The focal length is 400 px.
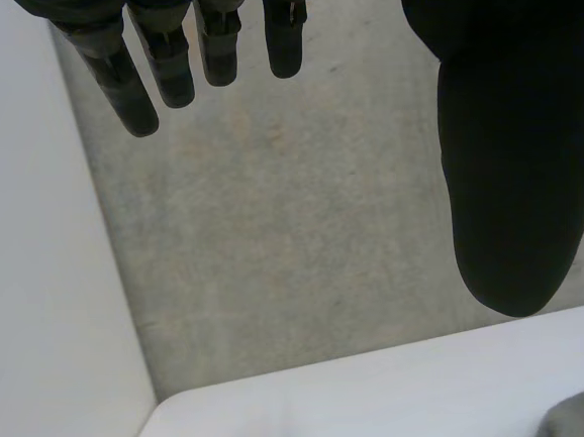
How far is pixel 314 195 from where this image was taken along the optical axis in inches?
26.57

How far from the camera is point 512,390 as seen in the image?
0.52 meters

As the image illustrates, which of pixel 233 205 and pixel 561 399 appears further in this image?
pixel 233 205

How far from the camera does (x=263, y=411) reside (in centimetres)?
60.4

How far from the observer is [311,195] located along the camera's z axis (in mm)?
675

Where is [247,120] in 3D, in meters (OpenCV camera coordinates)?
(-0.075, -0.163, 0.663)

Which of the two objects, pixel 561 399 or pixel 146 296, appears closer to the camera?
pixel 561 399

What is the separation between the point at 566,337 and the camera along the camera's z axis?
60.7cm

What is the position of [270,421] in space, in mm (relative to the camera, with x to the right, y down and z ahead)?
(-32, 300, 577)

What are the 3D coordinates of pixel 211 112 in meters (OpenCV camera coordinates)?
(-0.133, -0.176, 0.663)

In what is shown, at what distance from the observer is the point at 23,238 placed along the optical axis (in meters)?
0.50

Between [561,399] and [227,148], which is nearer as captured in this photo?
[561,399]

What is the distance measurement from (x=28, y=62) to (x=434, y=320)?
30.44 inches

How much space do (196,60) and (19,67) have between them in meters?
0.25

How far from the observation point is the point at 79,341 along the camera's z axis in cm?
54.6

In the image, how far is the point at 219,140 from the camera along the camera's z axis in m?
0.67

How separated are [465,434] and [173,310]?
0.49 m

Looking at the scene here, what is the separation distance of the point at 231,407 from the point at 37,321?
314 millimetres

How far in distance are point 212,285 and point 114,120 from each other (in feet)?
1.06

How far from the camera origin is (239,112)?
662mm

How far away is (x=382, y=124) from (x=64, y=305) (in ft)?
1.80
